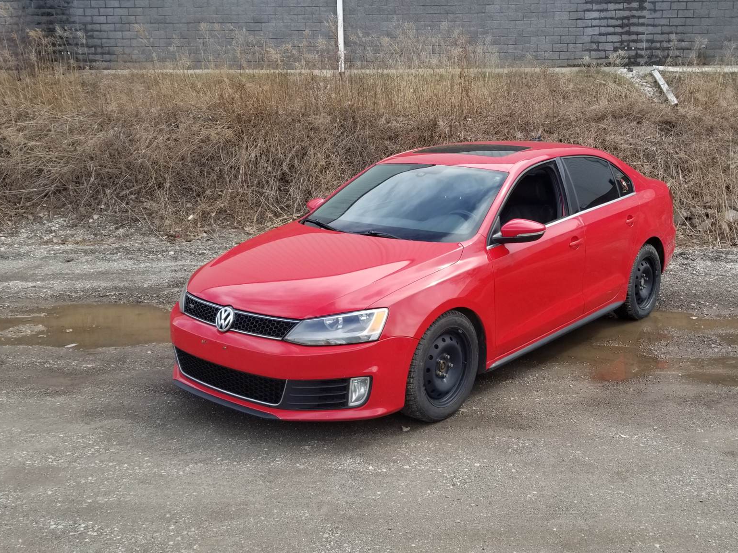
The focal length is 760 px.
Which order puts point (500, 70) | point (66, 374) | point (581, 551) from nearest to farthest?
point (581, 551), point (66, 374), point (500, 70)

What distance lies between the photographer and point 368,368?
411 cm

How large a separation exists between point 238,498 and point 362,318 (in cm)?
112

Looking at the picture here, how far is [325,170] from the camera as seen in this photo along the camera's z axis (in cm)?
1087

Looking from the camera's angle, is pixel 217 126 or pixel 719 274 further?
pixel 217 126

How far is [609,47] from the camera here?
1470cm

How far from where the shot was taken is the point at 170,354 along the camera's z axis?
19.3ft

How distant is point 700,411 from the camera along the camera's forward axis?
462 cm

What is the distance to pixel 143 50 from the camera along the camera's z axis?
15.4 m

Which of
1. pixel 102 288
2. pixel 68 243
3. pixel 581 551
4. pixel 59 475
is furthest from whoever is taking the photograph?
pixel 68 243

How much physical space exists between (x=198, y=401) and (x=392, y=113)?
762cm

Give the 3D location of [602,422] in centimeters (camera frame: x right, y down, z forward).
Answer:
(142, 89, 452)

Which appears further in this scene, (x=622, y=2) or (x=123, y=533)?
(x=622, y=2)

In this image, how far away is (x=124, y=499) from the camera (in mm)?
3774

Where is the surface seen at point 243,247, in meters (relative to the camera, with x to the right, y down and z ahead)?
(-0.85, -0.19, 5.23)

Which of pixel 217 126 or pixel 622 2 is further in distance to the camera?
pixel 622 2

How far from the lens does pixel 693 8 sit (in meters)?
14.3

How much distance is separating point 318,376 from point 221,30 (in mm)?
12386

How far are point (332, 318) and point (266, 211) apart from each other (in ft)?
21.1

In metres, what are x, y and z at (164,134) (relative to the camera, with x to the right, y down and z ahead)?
(-2.96, -2.07, 11.22)

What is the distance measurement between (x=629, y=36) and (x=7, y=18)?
39.5 feet

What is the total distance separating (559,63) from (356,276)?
11.9 m

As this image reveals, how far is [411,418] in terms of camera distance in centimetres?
460
